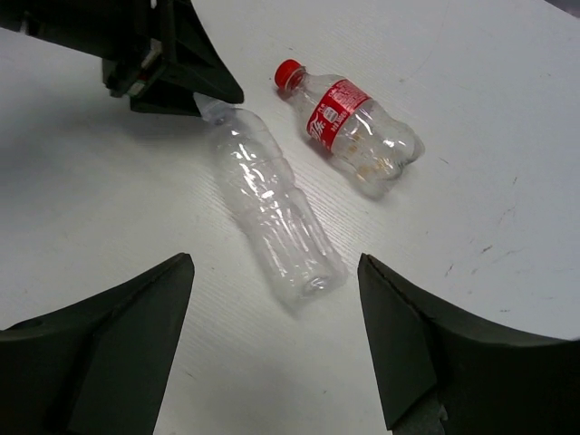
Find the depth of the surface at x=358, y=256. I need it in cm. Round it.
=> 34
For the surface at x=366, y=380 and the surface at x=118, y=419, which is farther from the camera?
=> surface at x=366, y=380
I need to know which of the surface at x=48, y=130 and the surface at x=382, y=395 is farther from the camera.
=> surface at x=48, y=130
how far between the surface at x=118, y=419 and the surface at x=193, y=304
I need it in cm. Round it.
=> 25
